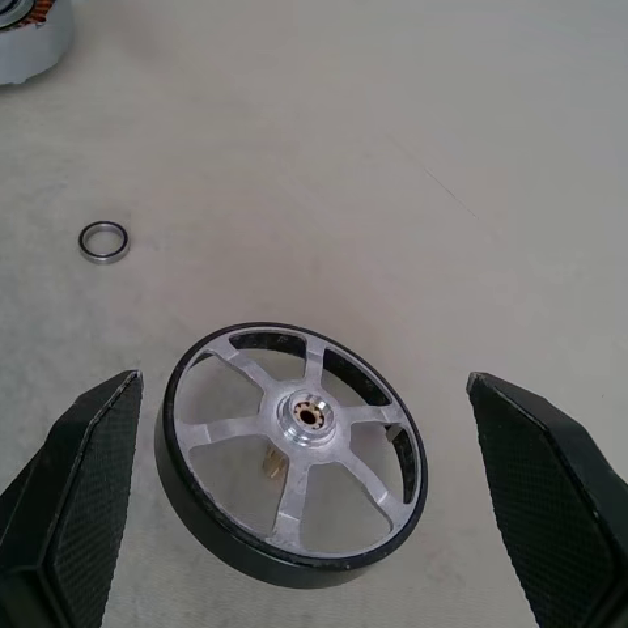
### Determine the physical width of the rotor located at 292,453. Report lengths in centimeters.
6.4 cm

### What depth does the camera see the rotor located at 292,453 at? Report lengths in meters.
0.122 m

